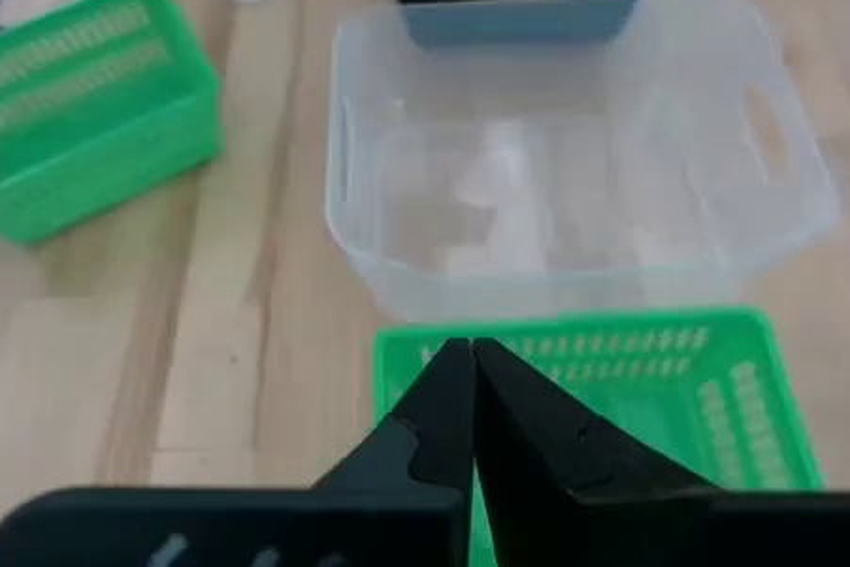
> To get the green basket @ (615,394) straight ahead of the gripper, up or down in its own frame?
Down
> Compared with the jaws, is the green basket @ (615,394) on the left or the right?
right
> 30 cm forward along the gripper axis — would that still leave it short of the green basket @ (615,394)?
No
